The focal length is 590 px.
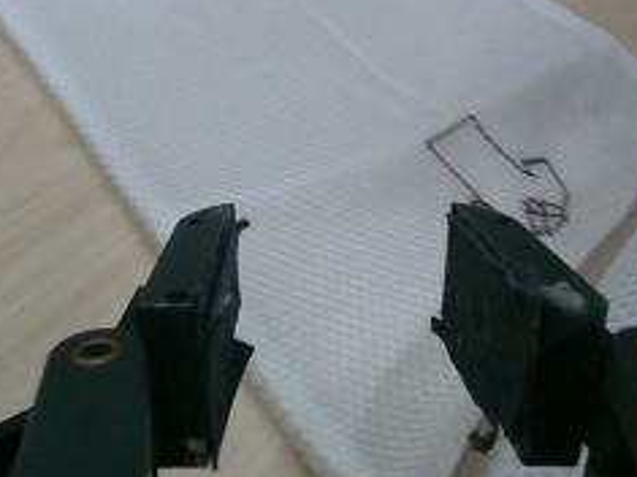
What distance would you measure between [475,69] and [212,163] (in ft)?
0.510

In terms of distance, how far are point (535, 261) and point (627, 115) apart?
0.933 ft

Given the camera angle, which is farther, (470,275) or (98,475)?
(470,275)

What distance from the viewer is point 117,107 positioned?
23.6 centimetres

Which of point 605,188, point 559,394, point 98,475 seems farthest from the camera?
point 605,188

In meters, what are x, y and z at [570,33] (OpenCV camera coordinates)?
(0.152, -0.123, 0.353)

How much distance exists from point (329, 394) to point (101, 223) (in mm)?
97

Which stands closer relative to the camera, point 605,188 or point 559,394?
point 559,394

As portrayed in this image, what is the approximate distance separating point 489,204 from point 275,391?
0.407 ft

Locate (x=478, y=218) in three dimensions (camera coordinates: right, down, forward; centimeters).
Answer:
(2.4, -0.3, 9.0)

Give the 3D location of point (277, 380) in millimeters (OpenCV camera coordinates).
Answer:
(-13, 44, 184)

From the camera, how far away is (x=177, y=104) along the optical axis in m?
0.244

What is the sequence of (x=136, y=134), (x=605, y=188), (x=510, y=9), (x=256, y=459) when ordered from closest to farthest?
(x=256, y=459) < (x=136, y=134) < (x=605, y=188) < (x=510, y=9)

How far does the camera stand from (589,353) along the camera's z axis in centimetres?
7.0

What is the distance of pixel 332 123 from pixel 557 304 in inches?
7.76

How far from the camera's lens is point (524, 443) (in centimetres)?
7.5

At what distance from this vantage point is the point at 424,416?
18.8 cm

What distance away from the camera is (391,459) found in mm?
178

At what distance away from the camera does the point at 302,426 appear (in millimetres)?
177

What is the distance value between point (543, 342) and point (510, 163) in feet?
0.691

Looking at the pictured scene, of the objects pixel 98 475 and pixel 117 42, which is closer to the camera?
pixel 98 475

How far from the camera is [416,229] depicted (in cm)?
23.1

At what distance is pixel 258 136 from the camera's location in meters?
0.242
